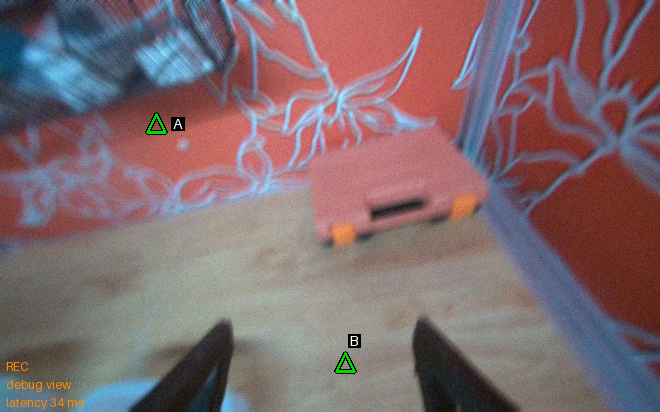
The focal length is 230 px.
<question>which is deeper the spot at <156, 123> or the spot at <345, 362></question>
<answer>The spot at <156, 123></answer>
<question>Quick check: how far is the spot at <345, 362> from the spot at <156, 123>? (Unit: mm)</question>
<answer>~509 mm</answer>
